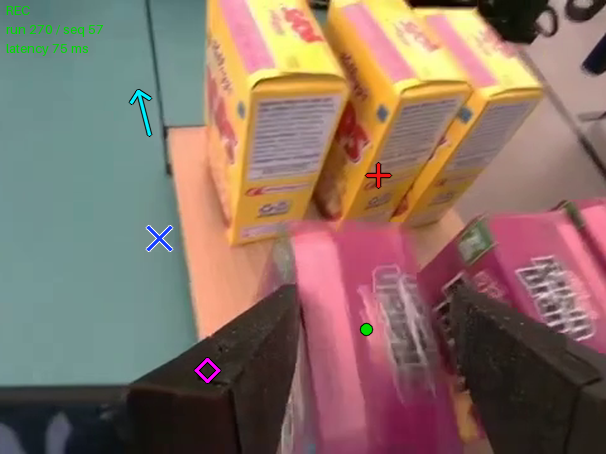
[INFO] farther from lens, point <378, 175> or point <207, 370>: point <378, 175>
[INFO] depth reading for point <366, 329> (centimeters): 10.5
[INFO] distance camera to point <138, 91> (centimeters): 36.6
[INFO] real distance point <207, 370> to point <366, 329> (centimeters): 5.2
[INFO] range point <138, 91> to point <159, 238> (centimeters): 15.0
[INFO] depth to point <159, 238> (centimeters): 29.6
